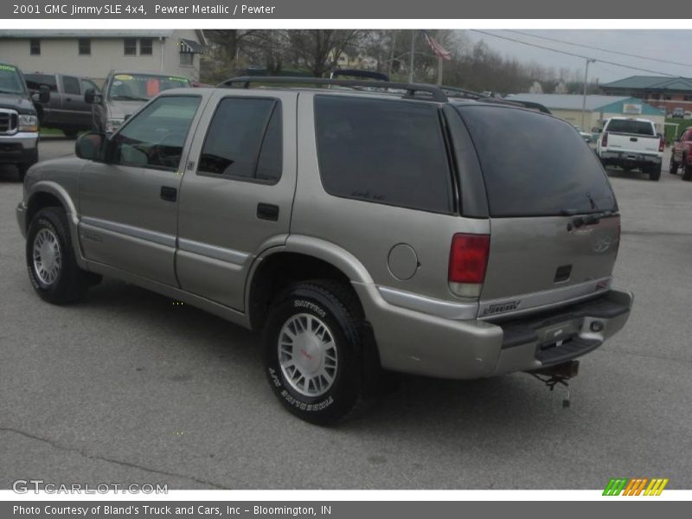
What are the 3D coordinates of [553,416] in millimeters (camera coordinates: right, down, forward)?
(1266, 960, 4723)

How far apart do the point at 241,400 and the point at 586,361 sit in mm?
2609

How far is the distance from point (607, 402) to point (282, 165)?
2.56 metres

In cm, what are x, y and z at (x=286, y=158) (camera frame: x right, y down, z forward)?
(-35, -59, 454)

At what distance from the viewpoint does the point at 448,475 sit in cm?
389

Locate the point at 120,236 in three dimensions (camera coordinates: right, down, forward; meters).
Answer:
(-1.64, -0.17, 5.62)

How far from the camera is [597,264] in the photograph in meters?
4.52

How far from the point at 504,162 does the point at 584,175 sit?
77 centimetres

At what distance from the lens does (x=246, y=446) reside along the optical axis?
13.4 ft

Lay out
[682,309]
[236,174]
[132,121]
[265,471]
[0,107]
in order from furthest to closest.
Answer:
1. [0,107]
2. [682,309]
3. [132,121]
4. [236,174]
5. [265,471]

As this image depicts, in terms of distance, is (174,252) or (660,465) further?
(174,252)

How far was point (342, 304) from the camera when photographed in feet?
13.8

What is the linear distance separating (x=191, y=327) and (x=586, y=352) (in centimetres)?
315

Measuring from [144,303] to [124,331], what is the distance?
0.82 m

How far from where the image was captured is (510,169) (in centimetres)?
408

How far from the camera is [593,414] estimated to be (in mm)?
4762

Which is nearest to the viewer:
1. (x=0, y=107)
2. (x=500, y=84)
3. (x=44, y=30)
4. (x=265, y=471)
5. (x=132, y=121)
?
(x=265, y=471)

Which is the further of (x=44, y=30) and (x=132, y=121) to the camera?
(x=44, y=30)

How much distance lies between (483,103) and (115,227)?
113 inches

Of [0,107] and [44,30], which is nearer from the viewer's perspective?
[0,107]

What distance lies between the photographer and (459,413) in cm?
470

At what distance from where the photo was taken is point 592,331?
4.44 metres

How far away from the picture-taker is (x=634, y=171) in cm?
2884
